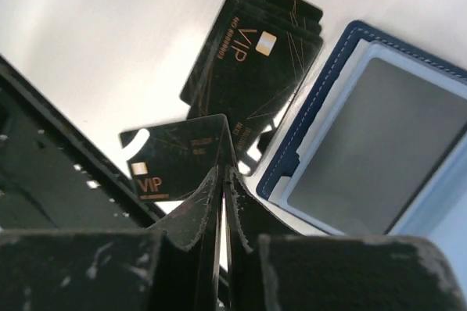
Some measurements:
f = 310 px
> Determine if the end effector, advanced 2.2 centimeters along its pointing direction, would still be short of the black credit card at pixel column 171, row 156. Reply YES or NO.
YES
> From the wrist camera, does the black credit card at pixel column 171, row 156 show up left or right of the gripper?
left
